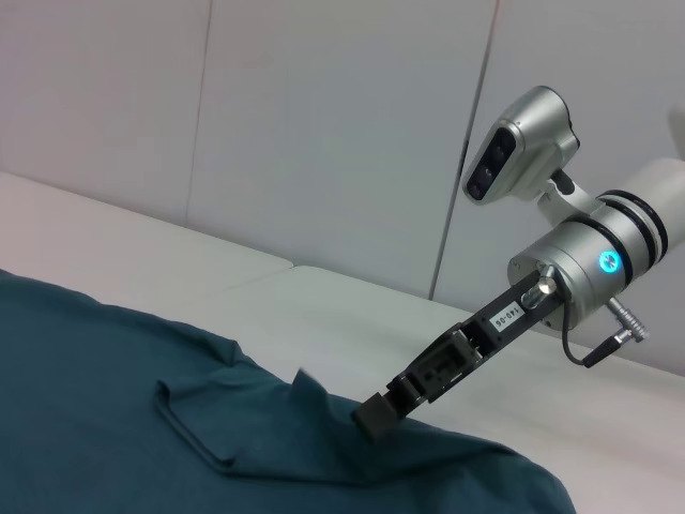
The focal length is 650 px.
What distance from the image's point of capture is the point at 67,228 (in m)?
0.846

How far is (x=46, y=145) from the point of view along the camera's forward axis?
1.053 meters

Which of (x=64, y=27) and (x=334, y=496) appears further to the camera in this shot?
(x=64, y=27)

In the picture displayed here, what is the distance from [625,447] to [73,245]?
2.038 feet

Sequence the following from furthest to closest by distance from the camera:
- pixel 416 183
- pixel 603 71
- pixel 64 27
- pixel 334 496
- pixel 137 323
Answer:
pixel 64 27, pixel 416 183, pixel 603 71, pixel 137 323, pixel 334 496

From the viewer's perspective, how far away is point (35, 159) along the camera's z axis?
1.067 m

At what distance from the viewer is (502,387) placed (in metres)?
0.609

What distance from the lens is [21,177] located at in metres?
1.083

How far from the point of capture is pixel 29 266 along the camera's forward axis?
68.2 centimetres

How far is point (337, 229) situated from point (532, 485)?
526 mm

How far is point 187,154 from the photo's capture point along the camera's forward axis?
37.74 inches

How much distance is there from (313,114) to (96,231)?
32.3cm

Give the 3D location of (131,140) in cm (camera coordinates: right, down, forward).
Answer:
(-30.9, -18.2, 99.1)

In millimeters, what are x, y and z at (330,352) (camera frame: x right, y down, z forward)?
(-5, 85, 606)

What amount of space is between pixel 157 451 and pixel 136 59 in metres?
0.722

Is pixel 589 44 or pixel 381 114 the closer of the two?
pixel 589 44

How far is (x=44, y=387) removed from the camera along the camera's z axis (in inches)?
17.48

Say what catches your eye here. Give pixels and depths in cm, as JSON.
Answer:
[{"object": "cloth", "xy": [108, 428], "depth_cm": 40.9}]
